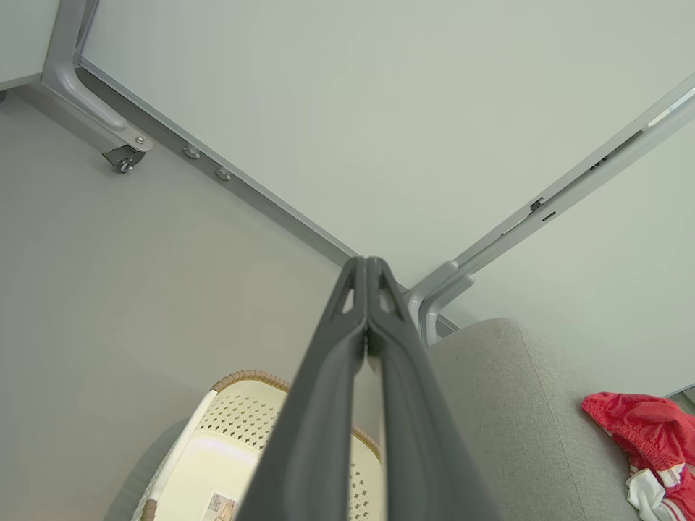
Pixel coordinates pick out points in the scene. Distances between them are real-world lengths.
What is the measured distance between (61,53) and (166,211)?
1.018 ft

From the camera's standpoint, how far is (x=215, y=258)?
2.365ft

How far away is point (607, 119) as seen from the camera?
683mm

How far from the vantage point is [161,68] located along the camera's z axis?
27.16 inches

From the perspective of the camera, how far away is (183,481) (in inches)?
18.09

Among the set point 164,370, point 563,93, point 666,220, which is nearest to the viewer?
point 164,370

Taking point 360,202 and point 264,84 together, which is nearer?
point 264,84

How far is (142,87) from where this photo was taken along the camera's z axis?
2.349 ft

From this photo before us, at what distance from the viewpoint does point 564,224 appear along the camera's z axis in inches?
32.87

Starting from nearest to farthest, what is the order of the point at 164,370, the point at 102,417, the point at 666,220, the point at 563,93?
the point at 102,417
the point at 164,370
the point at 563,93
the point at 666,220

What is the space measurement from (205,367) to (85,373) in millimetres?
164

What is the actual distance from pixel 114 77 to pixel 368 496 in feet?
2.933

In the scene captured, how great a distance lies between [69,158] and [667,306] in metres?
1.478

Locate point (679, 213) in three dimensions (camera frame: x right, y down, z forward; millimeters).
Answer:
(778, -111, 786)

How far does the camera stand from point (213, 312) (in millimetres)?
648

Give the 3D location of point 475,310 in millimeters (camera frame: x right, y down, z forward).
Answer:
(372, 144, 1025)

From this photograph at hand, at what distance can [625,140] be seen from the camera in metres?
0.708

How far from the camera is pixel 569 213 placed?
0.816 metres

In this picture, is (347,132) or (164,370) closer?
(164,370)

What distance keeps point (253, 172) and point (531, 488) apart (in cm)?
77.4

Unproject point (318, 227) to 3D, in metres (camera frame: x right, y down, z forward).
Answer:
(-0.073, -0.083, 0.896)

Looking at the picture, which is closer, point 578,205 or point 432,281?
point 578,205

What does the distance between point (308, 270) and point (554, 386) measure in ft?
1.863
